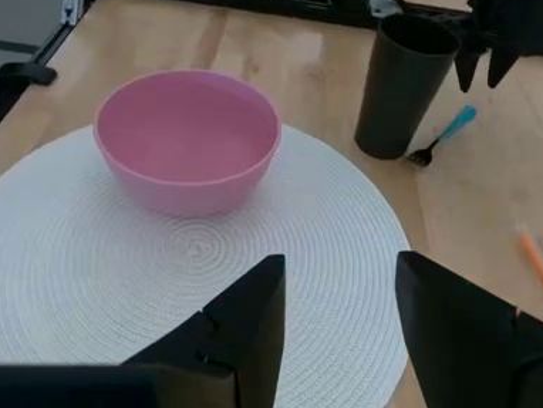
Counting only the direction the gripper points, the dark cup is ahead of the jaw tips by 334 mm.
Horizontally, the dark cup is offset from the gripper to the right.
